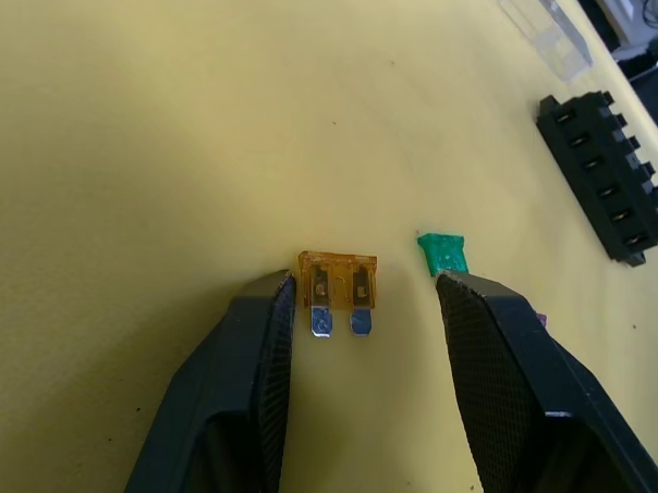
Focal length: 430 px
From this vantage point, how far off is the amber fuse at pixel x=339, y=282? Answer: 4.1 in.
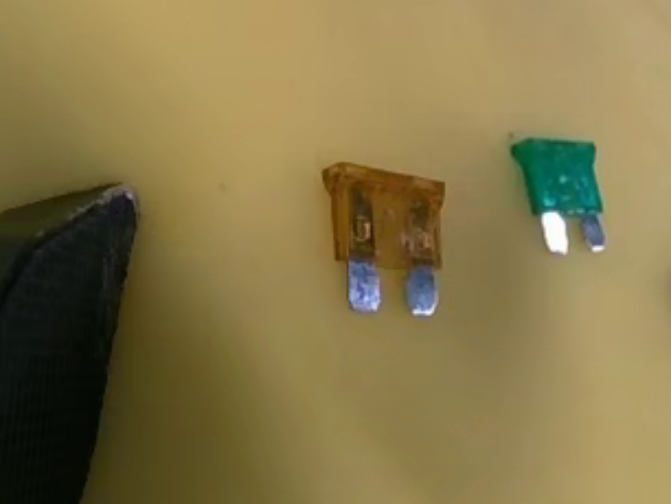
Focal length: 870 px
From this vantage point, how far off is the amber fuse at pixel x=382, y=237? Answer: 4.6 in.
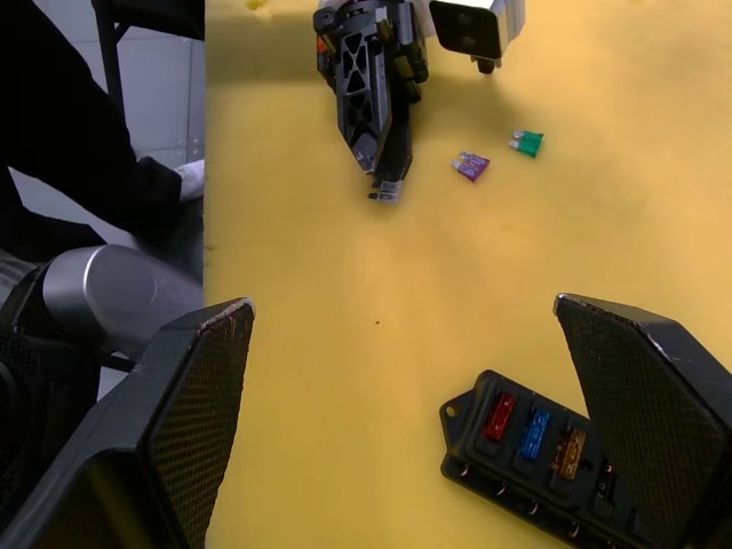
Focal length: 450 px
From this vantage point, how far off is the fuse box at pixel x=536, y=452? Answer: 7.1 in.
